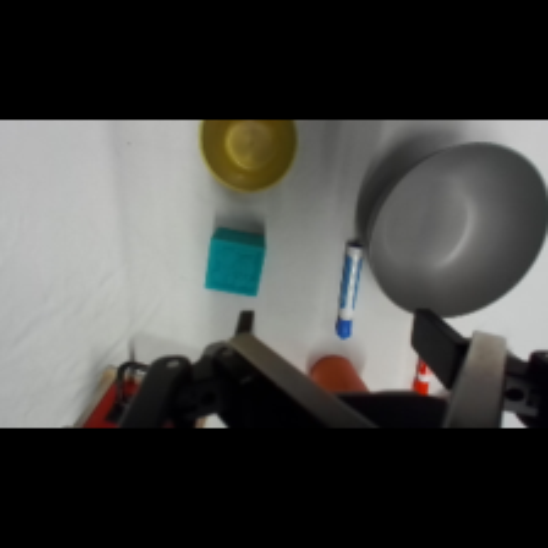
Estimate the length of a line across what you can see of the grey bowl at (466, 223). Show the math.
True span ≈ 16.7 cm
Opposite edges: (406, 176), (515, 285)
Span in the image = sqrt((515 - 406)^2 + (285 - 176)^2) = 154 px
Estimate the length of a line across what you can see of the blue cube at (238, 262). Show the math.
True span ≈ 5.2 cm
Opposite edges: (211, 258), (261, 266)
Span in the image = sqrt((261 - 211)^2 + (266 - 258)^2) = 51 px
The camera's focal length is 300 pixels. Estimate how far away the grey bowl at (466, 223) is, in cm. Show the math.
Depth = focal length * true span / span in the image = 300 * 16.7 / 154 = 32.5 cm
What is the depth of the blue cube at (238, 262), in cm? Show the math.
Depth = focal length * true span / span in the image = 300 * 5.2 / 51 = 30.6 cm
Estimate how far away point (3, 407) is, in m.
0.414
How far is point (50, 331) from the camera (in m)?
0.376
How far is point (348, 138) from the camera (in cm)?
31.1
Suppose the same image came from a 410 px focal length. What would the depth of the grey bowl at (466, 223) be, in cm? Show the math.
Depth = focal length * true span / span in the image = 410 * 16.7 / 154 = 44.5 cm
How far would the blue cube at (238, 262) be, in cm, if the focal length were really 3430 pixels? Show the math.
Depth = focal length * true span / span in the image = 3430 * 5.2 / 51 = 349.7 cm
